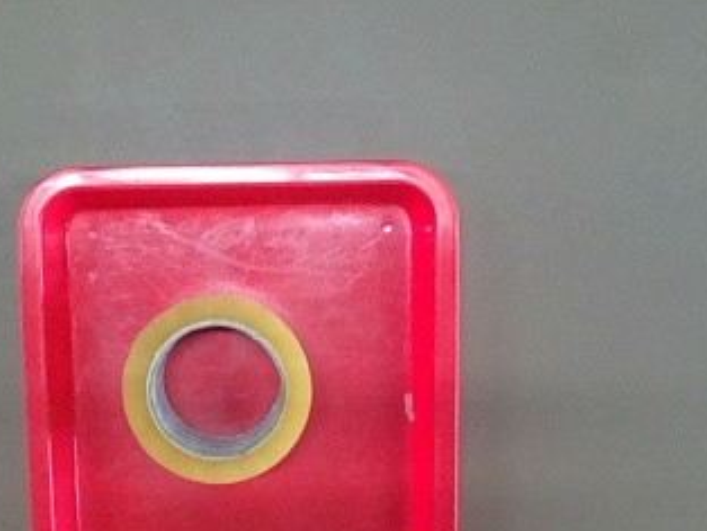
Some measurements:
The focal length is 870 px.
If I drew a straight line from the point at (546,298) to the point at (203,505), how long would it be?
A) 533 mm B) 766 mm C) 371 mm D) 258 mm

D)

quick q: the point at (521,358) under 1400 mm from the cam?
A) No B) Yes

B)

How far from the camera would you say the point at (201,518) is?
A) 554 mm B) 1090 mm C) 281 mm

A)

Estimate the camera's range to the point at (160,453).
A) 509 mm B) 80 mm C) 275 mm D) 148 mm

A)

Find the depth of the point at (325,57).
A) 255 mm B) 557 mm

B)

